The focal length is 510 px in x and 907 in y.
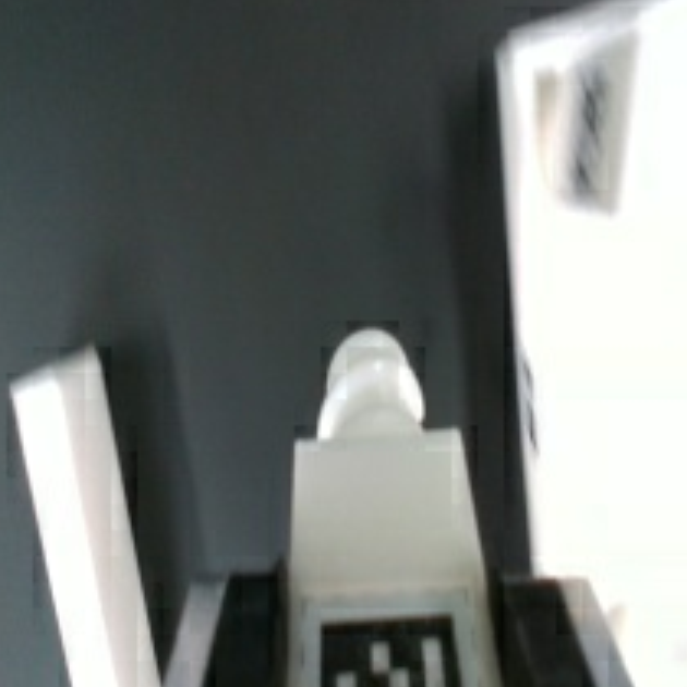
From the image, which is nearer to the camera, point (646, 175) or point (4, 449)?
point (646, 175)

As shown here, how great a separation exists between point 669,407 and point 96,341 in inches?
9.91

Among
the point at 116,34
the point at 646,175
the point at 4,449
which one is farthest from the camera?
the point at 4,449

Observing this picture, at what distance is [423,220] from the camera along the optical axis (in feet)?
0.72

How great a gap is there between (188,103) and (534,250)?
0.15m

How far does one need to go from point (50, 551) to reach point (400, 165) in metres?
0.17

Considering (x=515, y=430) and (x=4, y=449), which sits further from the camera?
(x=4, y=449)

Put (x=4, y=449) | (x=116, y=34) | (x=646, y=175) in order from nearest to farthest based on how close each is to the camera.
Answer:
(x=646, y=175), (x=116, y=34), (x=4, y=449)

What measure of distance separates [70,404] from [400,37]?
0.531 ft

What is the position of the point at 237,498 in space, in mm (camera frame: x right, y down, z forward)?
(-49, 41, 241)

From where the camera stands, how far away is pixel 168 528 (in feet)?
0.81

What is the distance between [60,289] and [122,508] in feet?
0.21

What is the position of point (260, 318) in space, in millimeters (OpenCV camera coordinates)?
(-37, -6, 232)

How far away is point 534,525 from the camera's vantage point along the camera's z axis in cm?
22.4

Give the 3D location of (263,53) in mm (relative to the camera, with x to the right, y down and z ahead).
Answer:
(-34, -70, 223)

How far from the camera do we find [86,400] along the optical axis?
22.8cm

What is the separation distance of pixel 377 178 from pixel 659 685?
17.3 cm

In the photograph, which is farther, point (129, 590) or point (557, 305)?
point (129, 590)

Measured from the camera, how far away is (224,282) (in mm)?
233

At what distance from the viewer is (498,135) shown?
21.4 cm

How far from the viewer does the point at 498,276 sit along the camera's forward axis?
0.22 meters

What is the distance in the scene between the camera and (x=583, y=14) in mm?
206

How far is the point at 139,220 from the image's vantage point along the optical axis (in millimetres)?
235
